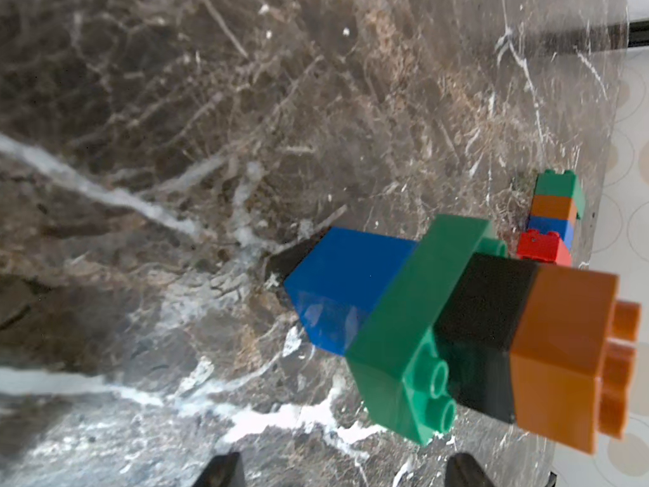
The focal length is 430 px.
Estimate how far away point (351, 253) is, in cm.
15.1
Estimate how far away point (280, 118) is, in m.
0.140
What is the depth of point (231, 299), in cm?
13.4
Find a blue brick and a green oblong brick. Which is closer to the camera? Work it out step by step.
Blue brick: at (339, 281), depth ≈ 14.3 cm
Green oblong brick: at (393, 357), depth ≈ 11.1 cm
Depths: 11.1 < 14.3
Answer: green oblong brick
